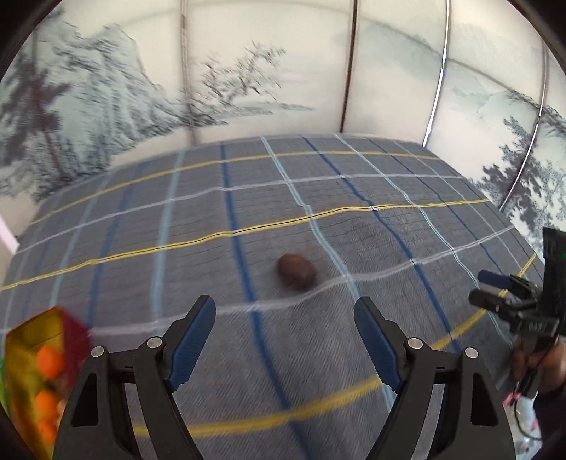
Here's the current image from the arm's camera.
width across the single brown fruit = 4 centimeters.
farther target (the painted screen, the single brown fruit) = The painted screen.
